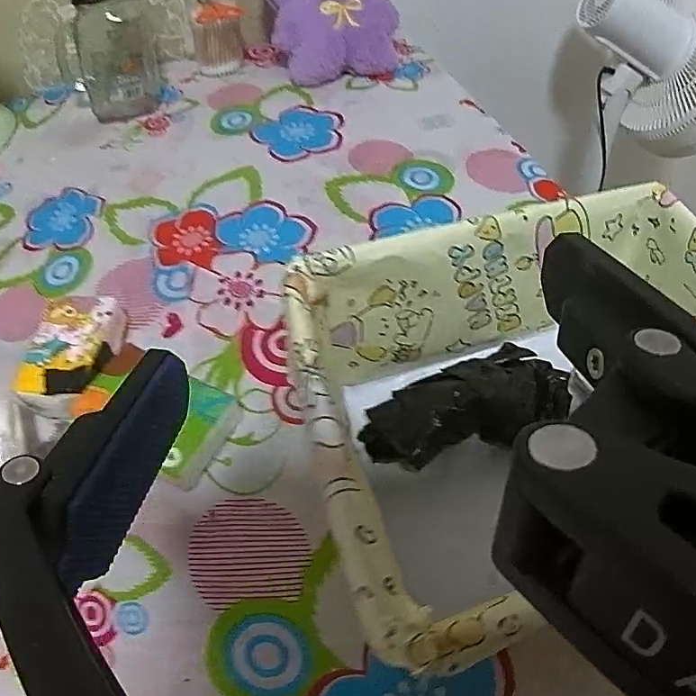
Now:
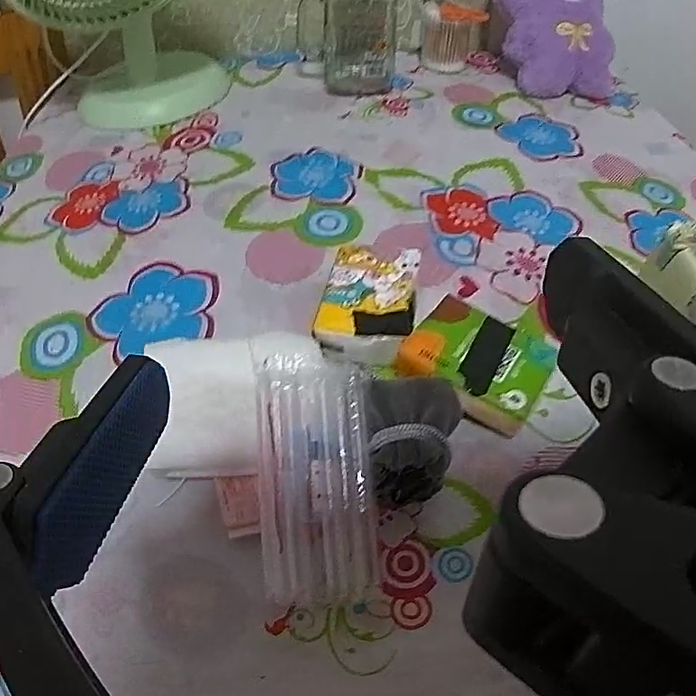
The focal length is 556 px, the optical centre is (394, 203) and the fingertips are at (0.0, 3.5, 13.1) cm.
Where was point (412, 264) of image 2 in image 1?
[105, 312]
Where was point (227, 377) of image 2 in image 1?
out of view
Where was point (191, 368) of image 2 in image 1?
out of view
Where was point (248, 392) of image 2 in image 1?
out of view
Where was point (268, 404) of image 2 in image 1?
out of view
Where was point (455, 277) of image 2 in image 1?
[162, 316]
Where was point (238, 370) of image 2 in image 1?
out of view
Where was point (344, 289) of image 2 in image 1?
[41, 347]
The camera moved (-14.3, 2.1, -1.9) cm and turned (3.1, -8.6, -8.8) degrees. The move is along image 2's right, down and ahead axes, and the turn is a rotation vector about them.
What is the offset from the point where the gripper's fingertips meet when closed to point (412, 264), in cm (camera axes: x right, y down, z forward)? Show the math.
Match in image 1: (105, 312)
Lens distortion: too large to triangulate
Depth: about 32.8 cm
Right of the camera = (x - centre x) * depth / focal length = (412 - 394) * 32.8 / 556 = 1.1 cm
Down from the camera = (y - centre y) * depth / focal length = (264 - 203) * 32.8 / 556 = 3.6 cm
From the fingertips = (right, down, depth) - fingertips = (1.1, 3.6, 32.8) - (0.0, 3.5, 13.1) = (1.1, 0.1, 19.7) cm
Is that point where the fingertips would close? no
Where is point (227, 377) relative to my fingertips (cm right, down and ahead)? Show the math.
Match in image 1: out of view, so can't triangulate
Depth: about 22.6 cm
Right of the camera: about -7.3 cm
Down from the camera: about 7.6 cm
From the fingertips = (right, down, depth) - fingertips = (-7.3, 7.6, 22.6) - (0.0, 3.5, 13.1) = (-7.3, 4.1, 9.5) cm
Is that point where the fingertips would close? no
